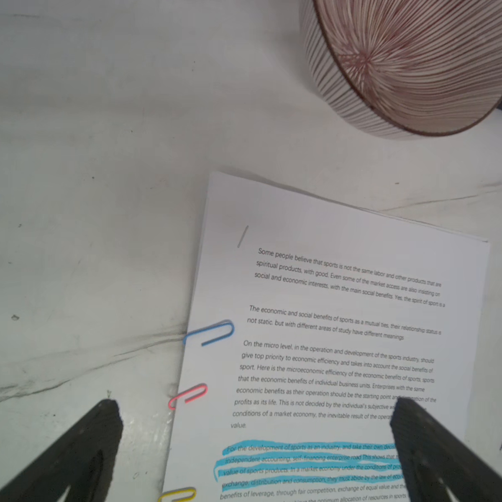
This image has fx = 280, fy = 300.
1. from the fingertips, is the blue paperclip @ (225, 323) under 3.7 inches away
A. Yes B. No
A. Yes
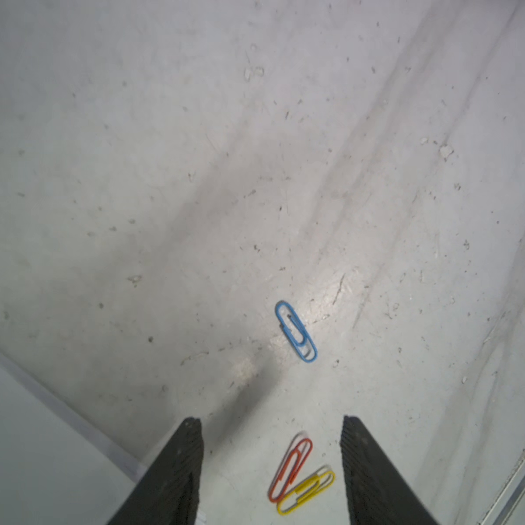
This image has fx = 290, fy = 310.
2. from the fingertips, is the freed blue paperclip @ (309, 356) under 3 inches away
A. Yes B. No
A. Yes
